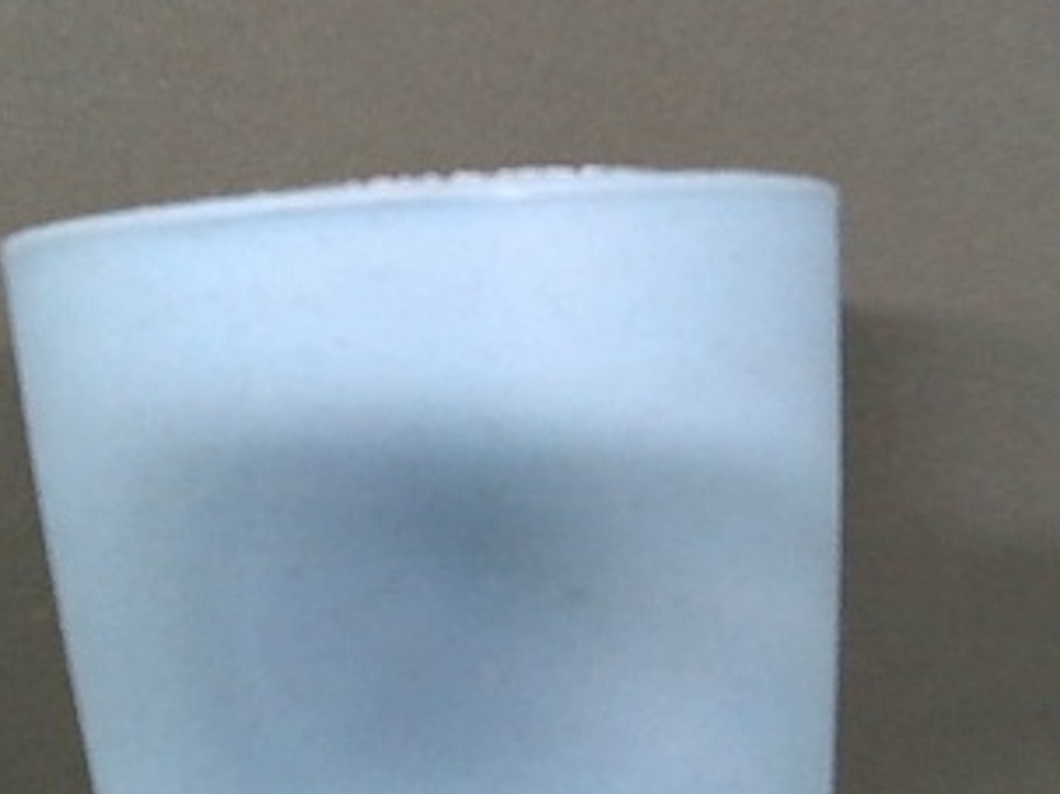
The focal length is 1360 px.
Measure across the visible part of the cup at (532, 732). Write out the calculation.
Actual span: about 6.9 cm
Edge pixels: (82, 732), (830, 732)
Apparent span = 830 - 82 = 748 px
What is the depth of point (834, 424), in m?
0.12
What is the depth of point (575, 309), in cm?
10.1
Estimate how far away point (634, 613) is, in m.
0.11
